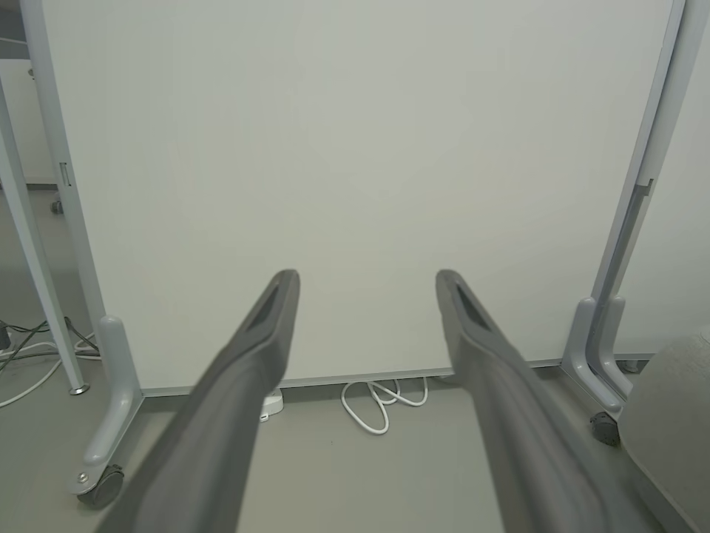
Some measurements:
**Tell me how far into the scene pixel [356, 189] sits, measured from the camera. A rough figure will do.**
About 62 cm.

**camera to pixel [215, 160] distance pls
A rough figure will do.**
Roughly 58 cm from the viewpoint.

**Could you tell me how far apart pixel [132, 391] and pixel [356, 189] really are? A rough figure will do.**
They're about 57 cm apart.

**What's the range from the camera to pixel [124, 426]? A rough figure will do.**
Close to 67 cm.

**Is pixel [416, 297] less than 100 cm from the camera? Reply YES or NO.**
YES

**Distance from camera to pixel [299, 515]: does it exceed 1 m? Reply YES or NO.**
NO

